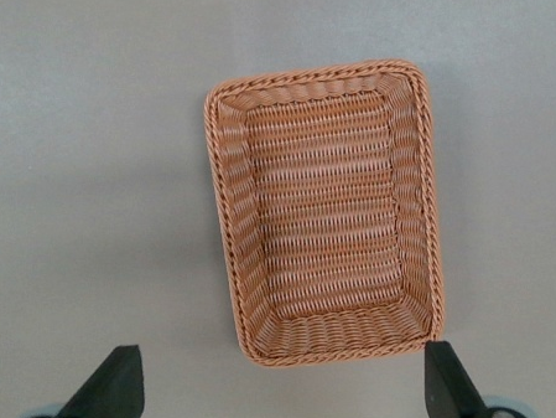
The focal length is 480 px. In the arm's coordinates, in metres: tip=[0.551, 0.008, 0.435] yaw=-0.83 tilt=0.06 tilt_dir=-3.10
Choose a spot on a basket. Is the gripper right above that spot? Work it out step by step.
Basket: pixel (327, 212)
Where the gripper would land: (317, 169)
Offset right in the picture ≈ 0.012 m
Offset up in the picture ≈ -0.055 m
Picture right, in the arm's axes = (cos(yaw), sin(yaw)) = (cos(-0.83), sin(-0.83)) = (0.675, -0.738)
Picture up, in the arm's axes = (-sin(yaw), cos(yaw)) = (0.738, 0.675)
Move = offset right × picture right + offset up × picture up = 0.012 × (0.675, -0.738) + (-0.055) × (0.738, 0.675) = (-0.032, -0.046) m
New position = tip + move = (0.551, 0.008) + (-0.032, -0.046) = (0.519, -0.038) m
Length of the move = √((-0.032)² + (-0.046)²) = 0.056 m
Lined up (within 0.02 m)? 0.056 ≥ 0.02, so no
